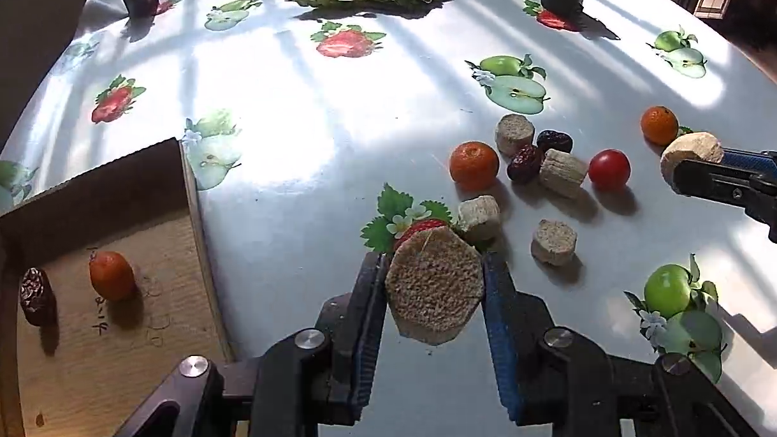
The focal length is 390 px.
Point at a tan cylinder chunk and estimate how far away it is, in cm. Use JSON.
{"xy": [433, 287], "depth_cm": 10.3}
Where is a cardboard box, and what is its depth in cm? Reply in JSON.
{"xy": [117, 305], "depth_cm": 17.0}
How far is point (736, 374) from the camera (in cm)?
16.3
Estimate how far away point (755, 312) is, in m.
0.191
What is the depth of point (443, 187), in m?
0.256
